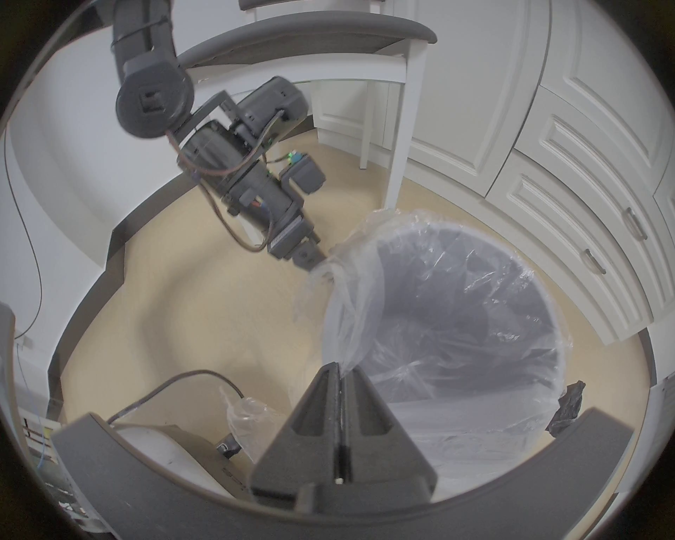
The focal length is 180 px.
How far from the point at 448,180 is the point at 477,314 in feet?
1.749

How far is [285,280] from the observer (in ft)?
1.359

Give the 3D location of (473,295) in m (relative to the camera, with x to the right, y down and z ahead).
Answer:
(0.143, 0.026, 0.163)

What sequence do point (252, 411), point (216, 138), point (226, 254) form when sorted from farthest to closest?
point (226, 254)
point (252, 411)
point (216, 138)

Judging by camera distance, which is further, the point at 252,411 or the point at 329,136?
the point at 329,136

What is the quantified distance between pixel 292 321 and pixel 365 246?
0.283m

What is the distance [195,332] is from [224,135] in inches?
16.49

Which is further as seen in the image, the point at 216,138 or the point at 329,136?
the point at 329,136

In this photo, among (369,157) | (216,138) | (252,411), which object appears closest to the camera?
(216,138)

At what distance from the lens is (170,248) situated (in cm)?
48.9

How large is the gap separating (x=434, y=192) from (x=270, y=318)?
0.661 metres

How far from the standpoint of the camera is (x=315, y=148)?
0.789 m

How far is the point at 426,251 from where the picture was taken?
160mm

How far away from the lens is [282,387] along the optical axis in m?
0.295

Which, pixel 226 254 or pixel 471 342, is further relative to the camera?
pixel 226 254

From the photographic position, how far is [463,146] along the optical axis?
1.295 ft

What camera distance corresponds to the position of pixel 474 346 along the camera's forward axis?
0.536ft

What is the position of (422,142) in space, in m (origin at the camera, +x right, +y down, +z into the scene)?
(0.274, -0.413, 0.481)

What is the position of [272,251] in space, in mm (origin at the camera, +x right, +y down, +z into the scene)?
(-62, -18, 169)

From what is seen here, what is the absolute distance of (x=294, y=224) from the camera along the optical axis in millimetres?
164

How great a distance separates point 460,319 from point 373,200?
469 mm

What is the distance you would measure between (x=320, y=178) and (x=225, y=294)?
369 mm

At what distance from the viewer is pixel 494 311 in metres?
0.149
